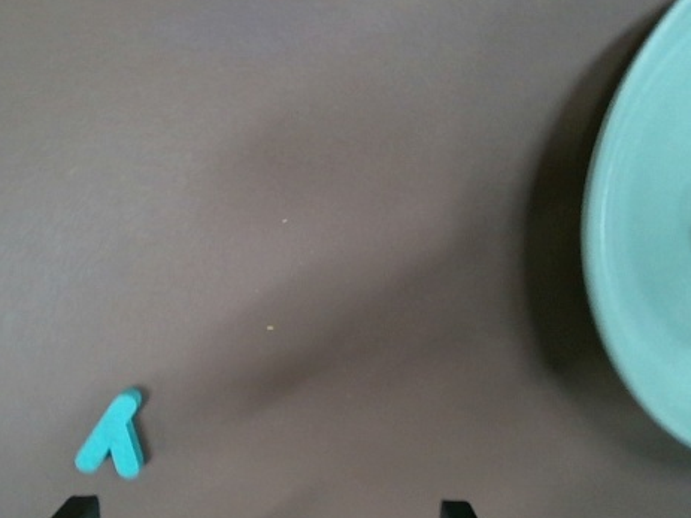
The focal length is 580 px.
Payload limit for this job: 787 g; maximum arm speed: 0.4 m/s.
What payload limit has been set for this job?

The payload limit is 787 g.

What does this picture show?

A grey-brown surface holds a small turquoise piece shaped like an upside-down Y at lower left and part of a round, pale blue-green dish at right, with two dark tips at the bottom edge.

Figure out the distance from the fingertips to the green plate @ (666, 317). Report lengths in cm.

16.5

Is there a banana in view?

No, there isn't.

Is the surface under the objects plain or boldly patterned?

It is plain, with only soft shadows and a couple of tiny pale specks on it.

